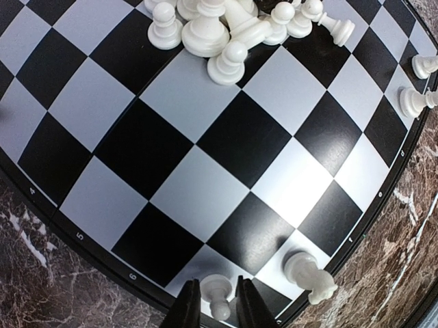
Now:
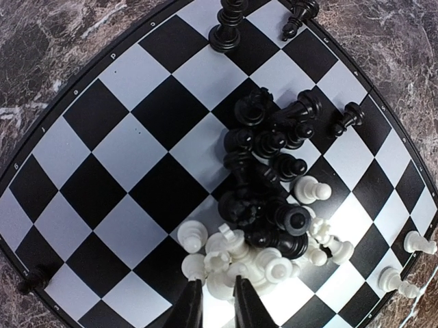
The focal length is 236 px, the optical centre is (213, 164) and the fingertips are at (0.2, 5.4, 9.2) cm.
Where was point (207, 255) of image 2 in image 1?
out of view
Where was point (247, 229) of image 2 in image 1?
out of view
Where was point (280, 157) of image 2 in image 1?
out of view
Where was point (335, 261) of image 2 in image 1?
[336, 40]
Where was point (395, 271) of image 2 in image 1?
[412, 89]
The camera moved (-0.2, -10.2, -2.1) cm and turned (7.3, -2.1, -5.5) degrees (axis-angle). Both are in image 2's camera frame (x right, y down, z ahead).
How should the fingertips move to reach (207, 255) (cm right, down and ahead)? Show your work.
In image 1: out of view, so can't triangulate
Depth ≈ 10.1 cm
Right of the camera ≈ -0.2 cm
Down from the camera ≈ 4.1 cm
Offset = (right, down, depth) - fingertips = (-0.2, 4.1, 10.1) - (0.2, 5.4, 9.2) = (-0.4, -1.3, 0.9) cm
Between the fingers? maybe
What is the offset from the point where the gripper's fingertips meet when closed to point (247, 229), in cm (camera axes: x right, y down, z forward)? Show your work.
In image 1: out of view, so can't triangulate
Depth ≈ 10.1 cm
Right of the camera = (x - centre x) · depth / focal length = (247 - 213) · 10.1 / 236 = 1.5 cm
Down from the camera = (y - centre y) · depth / focal length = (229 - 164) · 10.1 / 236 = 2.8 cm
Offset = (right, down, depth) - fingertips = (1.5, 2.8, 10.1) - (0.2, 5.4, 9.2) = (1.3, -2.6, 0.9) cm
Between the fingers? no
